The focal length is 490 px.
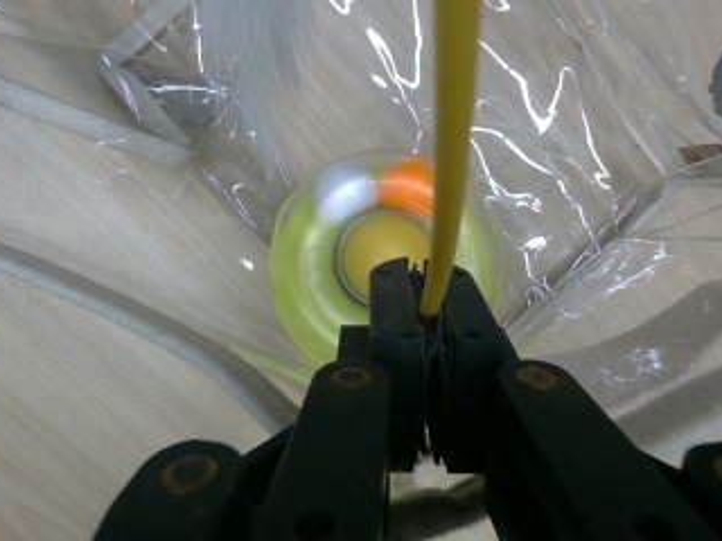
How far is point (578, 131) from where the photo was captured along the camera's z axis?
0.864ft

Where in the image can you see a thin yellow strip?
(454, 136)

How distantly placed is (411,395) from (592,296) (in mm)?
233

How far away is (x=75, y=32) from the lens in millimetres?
224

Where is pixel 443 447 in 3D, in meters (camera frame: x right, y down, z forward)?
(0.014, 0.030, 0.083)

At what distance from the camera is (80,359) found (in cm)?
24.8

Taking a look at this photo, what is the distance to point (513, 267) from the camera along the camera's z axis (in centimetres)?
26.5

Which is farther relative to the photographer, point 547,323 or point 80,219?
point 547,323

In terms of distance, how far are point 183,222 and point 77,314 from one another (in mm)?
69

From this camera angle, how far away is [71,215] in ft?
0.781

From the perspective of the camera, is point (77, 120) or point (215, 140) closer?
point (77, 120)

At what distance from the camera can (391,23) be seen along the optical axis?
0.244 m

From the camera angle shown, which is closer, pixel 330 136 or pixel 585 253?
pixel 330 136

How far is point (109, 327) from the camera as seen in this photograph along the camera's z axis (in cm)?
24.8

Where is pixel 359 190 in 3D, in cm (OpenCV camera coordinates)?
(0.0, -2.9, 17.5)

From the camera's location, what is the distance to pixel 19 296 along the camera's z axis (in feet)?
0.788

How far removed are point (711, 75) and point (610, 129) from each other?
0.228 ft

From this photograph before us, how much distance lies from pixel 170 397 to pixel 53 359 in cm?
5.9
